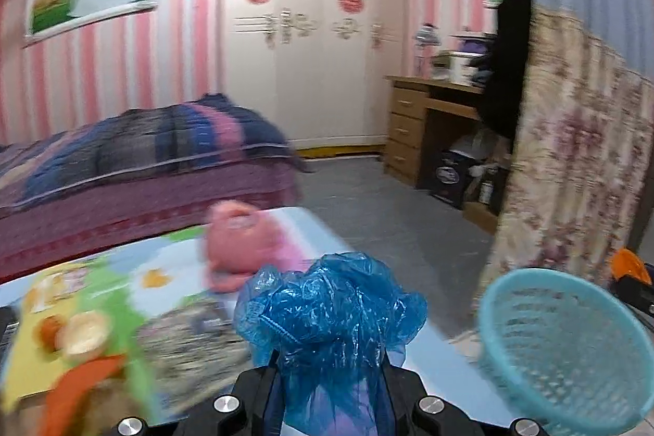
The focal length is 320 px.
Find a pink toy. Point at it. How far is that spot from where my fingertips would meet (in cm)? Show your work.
Where the fingertips would meet: at (326, 350), depth: about 13.1 cm
Pink toy: at (244, 238), depth: about 33.1 cm
Forward = object depth - fingertip depth = 33.1 - 13.1 = 20.0 cm
Right of the fingertips: about -8.6 cm
Down from the fingertips: about -6.3 cm
Total distance = sqrt(forward^2 + right^2 + down^2) = sqrt(20.0^2 + (-8.6)^2 + (-6.3)^2) = 22.7 cm
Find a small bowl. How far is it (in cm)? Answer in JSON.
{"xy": [83, 339], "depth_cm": 25.2}
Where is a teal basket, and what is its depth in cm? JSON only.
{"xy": [571, 358], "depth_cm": 36.3}
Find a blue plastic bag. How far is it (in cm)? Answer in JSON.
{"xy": [331, 321], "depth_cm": 10.3}
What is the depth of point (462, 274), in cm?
126.1
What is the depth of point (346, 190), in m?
1.990
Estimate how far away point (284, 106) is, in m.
2.264
